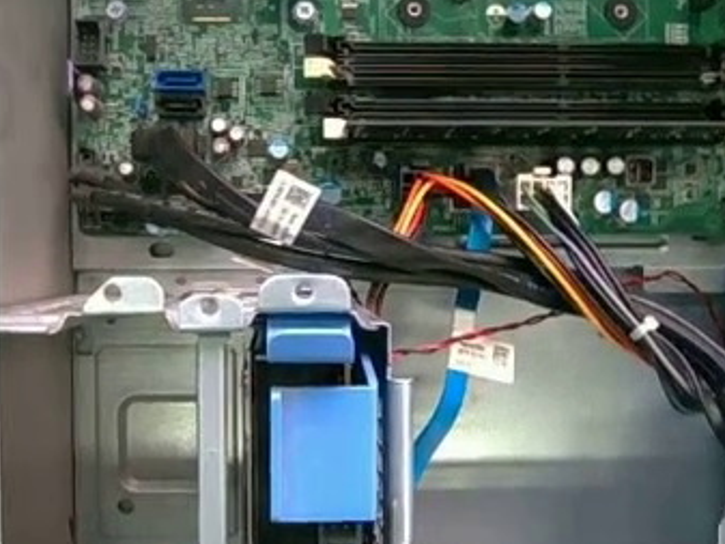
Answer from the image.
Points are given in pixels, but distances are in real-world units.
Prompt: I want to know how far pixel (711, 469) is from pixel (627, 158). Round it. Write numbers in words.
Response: thirteen centimetres

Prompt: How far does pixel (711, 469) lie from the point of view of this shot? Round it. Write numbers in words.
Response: thirty-four centimetres

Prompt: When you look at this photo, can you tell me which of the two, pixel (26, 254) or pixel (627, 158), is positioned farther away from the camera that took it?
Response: pixel (627, 158)

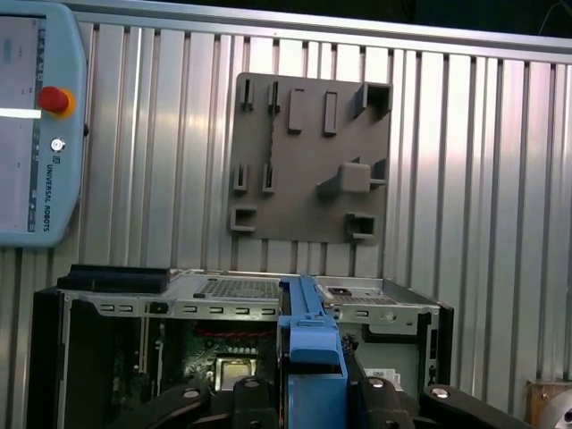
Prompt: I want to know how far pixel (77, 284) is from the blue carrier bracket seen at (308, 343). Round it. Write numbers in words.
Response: twenty-six centimetres

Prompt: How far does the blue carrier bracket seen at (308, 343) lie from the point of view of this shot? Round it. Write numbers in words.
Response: thirteen centimetres

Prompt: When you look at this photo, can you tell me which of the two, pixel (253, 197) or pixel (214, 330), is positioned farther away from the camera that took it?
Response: pixel (253, 197)

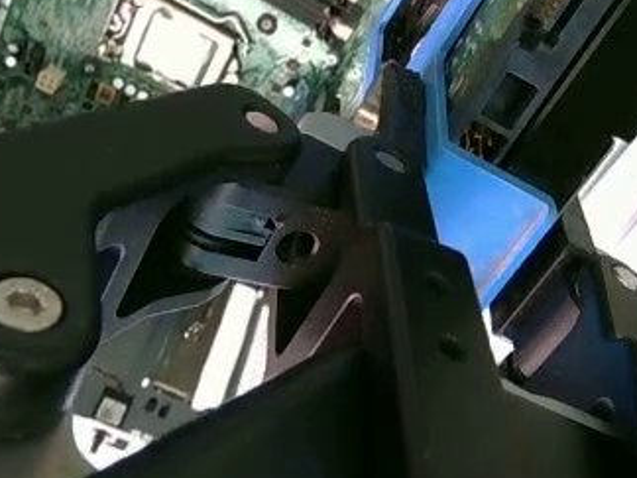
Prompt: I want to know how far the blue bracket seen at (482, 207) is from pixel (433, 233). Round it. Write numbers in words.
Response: three centimetres

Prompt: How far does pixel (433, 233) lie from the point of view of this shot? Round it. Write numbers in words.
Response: eleven centimetres

